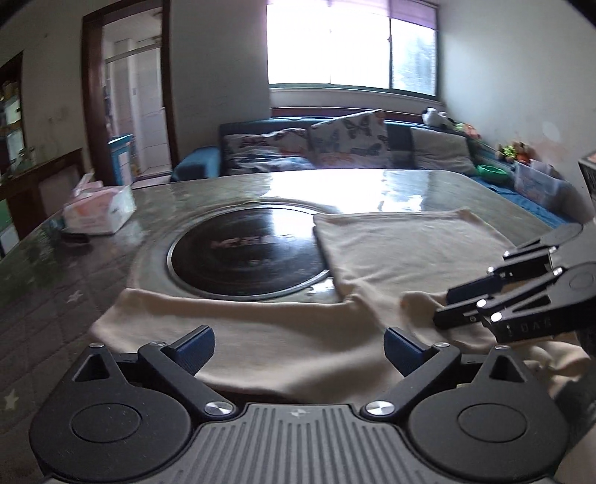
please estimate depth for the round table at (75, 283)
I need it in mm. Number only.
268
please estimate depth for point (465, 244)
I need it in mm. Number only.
330
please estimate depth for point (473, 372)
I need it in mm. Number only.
80
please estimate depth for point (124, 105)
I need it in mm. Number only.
3006
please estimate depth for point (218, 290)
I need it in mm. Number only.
268
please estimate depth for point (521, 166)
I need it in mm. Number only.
1479
